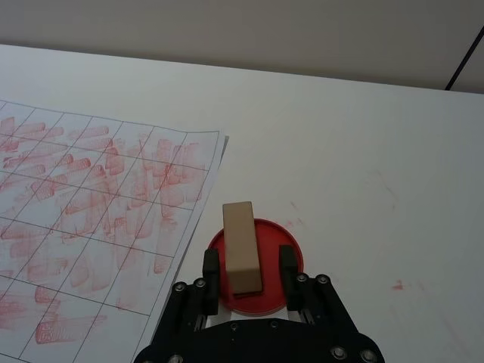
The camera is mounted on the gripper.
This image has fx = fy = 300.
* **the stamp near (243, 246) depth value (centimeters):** 16.7
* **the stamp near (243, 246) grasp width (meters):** 0.018
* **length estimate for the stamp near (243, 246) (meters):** 0.052
